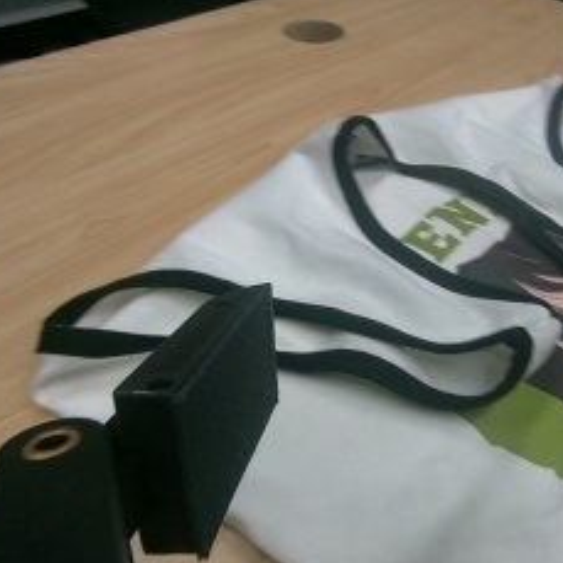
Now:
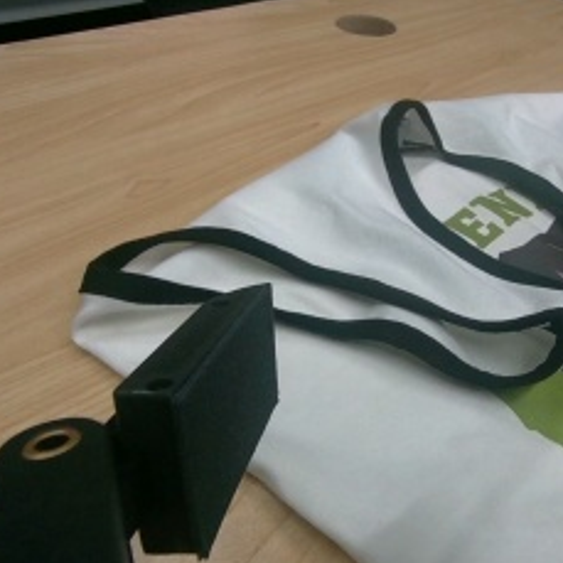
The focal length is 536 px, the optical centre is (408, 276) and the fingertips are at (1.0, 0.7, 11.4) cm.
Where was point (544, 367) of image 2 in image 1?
[504, 384]
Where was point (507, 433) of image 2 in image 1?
[472, 453]
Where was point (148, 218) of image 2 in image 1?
[102, 262]
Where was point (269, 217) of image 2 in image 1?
[224, 252]
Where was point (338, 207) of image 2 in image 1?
[293, 235]
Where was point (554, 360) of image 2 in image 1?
[512, 376]
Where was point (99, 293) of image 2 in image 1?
[56, 352]
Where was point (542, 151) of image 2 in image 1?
[494, 155]
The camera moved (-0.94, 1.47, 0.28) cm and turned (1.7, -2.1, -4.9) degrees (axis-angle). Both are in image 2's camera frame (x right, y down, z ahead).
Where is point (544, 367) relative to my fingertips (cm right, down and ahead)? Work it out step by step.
Same point in image 1: (504, 384)
Lens distortion: small
Corrected for the turn = (504, 384) rotated by (-1.7, 2.1, 4.9) degrees = (515, 410)
Disparity in y = 410 − 367 = 43 px
Pixels from centre = 410 − 276 = 134 px
Depth = (focal length × move down − pixels from centre × move ahead) ÷ disparity = (536 × 1.47 − 134 × 0.28) ÷ 43 = (787.92 − 37.52) ÷ 43 = 750.4 ÷ 43 = 17.5 cm
Right of the camera = (x − centre x) × depth ÷ focal length = (544 − 408) × 17.5 ÷ 536 = 4.4 cm
Down from the camera = (y − centre y) × depth ÷ focal length = (367 − 276) × 17.5 ÷ 536 = 3.0 cm
Offset = (right, down, depth) − fingertips = (4.4, 3.0, 17.5) − (1.0, 0.7, 11.4) = (3.4, 2.3, 6.1) cm
Between the fingers? no
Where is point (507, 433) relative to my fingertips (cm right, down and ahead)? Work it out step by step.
Same point in image 1: (472, 453)
Lens distortion: small
Corrected for the turn = (472, 453) rotated by (-1.7, 2.1, 4.9) degrees = (476, 477)
Disparity in y = 477 − 433 = 44 px
Pixels from centre = 477 − 276 = 201 px
Depth = (focal length × move down − pixels from centre × move ahead) ÷ disparity = (536 × 1.47 − 201 × 0.28) ÷ 44 = (787.92 − 56.28) ÷ 44 = 731.64 ÷ 44 = 16.6 cm
Right of the camera = (x − centre x) × depth ÷ focal length = (507 − 408) × 16.6 ÷ 536 = 3.1 cm
Down from the camera = (y − centre y) × depth ÷ focal length = (433 − 276) × 16.6 ÷ 536 = 4.9 cm
Offset = (right, down, depth) − fingertips = (3.1, 4.9, 16.6) − (1.0, 0.7, 11.4) = (2.1, 4.2, 5.2) cm
Between the fingers? no
